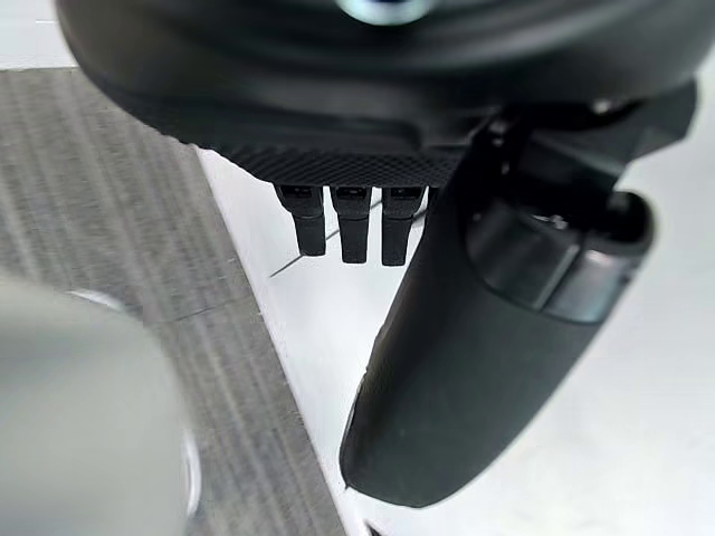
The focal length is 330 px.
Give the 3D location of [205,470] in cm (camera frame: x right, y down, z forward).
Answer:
(-27.1, 29.9, 53.4)

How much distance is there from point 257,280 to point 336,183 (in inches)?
21.10

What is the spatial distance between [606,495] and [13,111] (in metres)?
0.81

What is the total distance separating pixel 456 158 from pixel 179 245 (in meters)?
0.61

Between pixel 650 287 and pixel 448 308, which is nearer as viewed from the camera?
pixel 448 308

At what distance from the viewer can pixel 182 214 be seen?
576mm

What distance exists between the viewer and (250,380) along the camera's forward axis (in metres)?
0.59

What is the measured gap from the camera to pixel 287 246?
17.16 inches

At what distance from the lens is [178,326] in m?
0.55

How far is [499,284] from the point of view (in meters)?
0.04

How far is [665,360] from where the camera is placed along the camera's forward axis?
0.14 m

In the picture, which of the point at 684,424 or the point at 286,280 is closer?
the point at 684,424

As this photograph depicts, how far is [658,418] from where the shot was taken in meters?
0.15

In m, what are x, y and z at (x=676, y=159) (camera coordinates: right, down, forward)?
(0.110, -0.046, 0.121)

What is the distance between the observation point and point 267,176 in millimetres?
81

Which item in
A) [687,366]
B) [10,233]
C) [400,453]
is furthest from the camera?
[10,233]

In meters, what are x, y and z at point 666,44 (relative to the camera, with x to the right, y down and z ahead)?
(0.035, -0.028, 0.039)

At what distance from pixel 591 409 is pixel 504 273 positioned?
0.18m

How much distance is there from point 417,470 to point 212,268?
1.973 ft

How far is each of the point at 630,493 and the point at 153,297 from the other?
613mm

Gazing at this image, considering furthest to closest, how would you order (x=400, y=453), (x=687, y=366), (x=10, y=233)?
(x=10, y=233), (x=687, y=366), (x=400, y=453)

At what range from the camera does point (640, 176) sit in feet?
0.43

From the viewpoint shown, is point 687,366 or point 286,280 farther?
point 286,280
